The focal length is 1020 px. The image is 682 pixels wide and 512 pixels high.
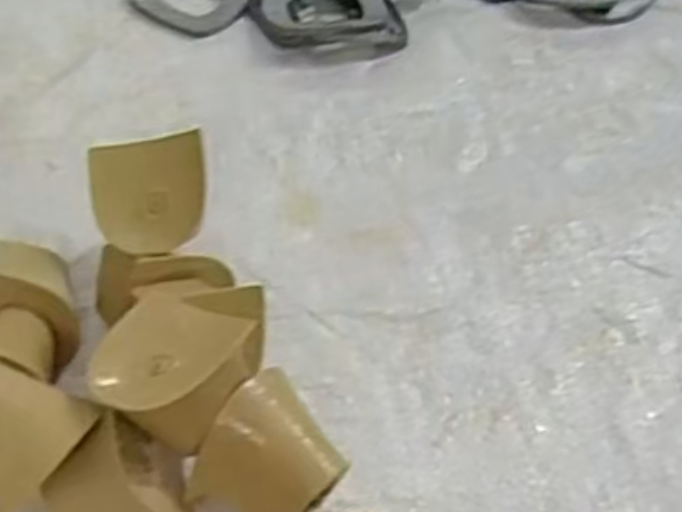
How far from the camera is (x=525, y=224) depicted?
0.447 meters

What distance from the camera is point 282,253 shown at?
16.93 inches

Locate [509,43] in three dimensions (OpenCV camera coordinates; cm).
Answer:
(8.7, -10.9, 52.8)

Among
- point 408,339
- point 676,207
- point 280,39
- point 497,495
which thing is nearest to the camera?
point 497,495

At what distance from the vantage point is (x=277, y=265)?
1.395 ft

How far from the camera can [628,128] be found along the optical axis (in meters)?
0.496

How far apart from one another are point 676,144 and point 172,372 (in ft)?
0.951

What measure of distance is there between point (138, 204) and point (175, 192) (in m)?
0.015

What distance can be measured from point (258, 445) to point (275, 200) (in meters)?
0.156

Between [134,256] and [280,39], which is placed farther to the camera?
[280,39]

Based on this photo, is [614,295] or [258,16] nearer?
[614,295]

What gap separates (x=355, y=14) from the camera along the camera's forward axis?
20.73 inches

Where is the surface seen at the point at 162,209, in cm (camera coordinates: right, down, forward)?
(-6.7, -1.8, 38.1)

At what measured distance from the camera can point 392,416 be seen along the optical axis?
1.245 feet

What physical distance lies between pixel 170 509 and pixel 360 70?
26.5cm

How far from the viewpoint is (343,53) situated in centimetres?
51.6

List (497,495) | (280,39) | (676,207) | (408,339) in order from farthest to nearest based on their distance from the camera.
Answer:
1. (280,39)
2. (676,207)
3. (408,339)
4. (497,495)

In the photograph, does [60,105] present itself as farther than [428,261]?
Yes

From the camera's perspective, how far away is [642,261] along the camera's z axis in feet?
1.438

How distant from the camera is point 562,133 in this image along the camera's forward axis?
0.492m

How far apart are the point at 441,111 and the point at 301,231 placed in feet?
0.340

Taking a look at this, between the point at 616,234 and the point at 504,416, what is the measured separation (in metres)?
0.111

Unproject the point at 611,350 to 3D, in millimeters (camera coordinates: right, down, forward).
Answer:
(107, 37, 407)
